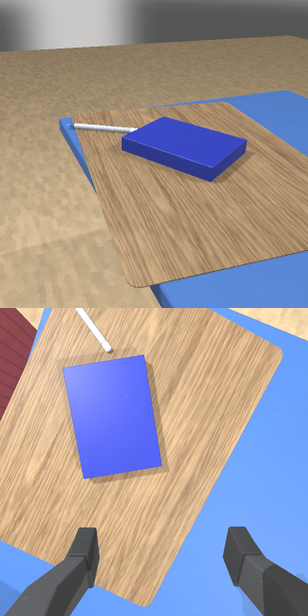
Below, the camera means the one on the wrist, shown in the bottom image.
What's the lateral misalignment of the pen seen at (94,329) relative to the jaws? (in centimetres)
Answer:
9.1 cm to the left.
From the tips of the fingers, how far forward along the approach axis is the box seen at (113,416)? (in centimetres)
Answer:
28.2 cm.
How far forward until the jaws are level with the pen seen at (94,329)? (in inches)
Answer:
13.7 in.
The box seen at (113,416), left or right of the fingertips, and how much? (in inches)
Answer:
2.4 in to the left.
